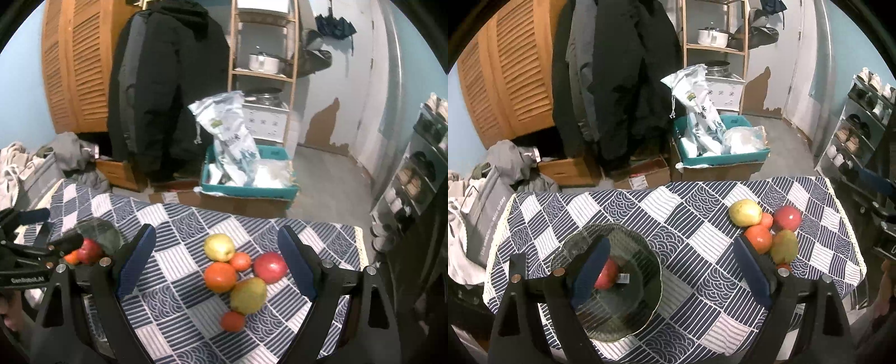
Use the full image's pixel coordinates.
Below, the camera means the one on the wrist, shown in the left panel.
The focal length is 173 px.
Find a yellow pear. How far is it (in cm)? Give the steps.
Pixel: (219, 247)
Edge pixels: (203, 246), (235, 249)
Apparent size = √((235 − 203)² + (249 − 246)²) = 32 px
Physical size ≈ 6.6 cm
Distance from the camera = focal length × physical size ÷ apparent size = 173 × 6.6 ÷ 32 = 35.7 cm
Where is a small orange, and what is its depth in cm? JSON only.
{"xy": [240, 261], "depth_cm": 32.8}
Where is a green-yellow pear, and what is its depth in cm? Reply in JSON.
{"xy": [248, 295], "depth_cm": 25.6}
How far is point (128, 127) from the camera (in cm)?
62.1
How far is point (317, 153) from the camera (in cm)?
148.8
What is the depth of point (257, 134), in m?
0.773
